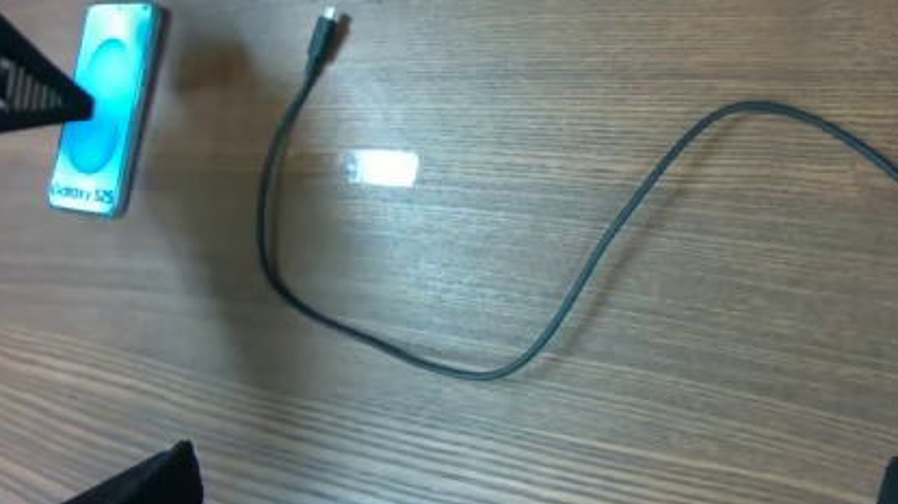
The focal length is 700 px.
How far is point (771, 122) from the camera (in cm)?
30.6
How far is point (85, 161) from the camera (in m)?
0.466
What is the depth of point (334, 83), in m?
0.403
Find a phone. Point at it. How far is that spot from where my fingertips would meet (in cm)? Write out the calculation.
Where the fingertips would meet: at (536, 489), depth ≈ 9.5 cm
Phone: at (100, 139), depth ≈ 46.2 cm
Forward = object depth − fingertip depth = 46.2 − 9.5 = 36.7 cm
Right of the fingertips ≈ -29.0 cm
Down from the fingertips ≈ -9.6 cm
Straight-line distance = √(forward² + right² + down²) = √(36.7² + (-29.0)² + (-9.6)²) = 47.7 cm
